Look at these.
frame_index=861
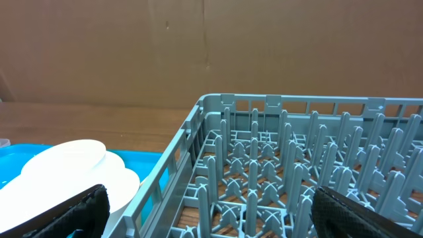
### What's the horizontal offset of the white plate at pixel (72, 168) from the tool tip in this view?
21.6 centimeters to the left

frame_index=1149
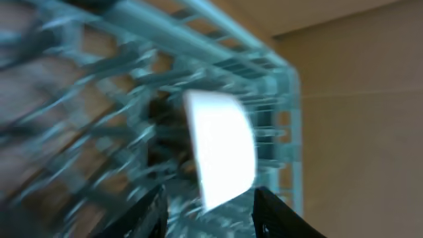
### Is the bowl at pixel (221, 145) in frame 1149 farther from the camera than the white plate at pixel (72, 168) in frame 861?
no

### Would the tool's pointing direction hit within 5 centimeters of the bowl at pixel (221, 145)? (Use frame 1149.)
yes

